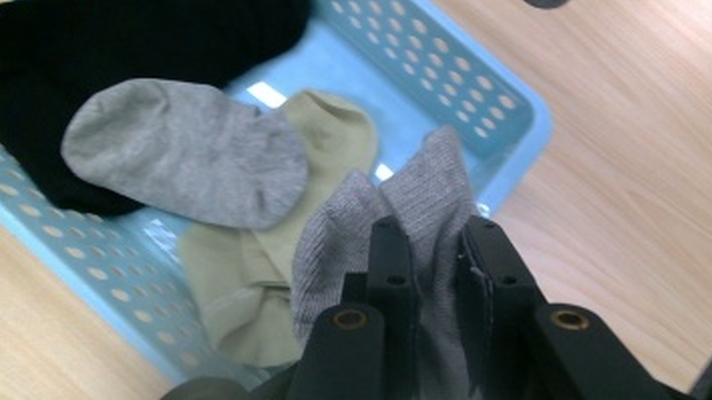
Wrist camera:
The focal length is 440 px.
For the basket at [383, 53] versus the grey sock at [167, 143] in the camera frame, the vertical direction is up.
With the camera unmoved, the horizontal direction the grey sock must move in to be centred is right.
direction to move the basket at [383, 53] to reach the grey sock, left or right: left
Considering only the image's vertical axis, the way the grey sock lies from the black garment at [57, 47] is down.
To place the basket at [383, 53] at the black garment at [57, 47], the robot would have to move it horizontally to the left in the image.
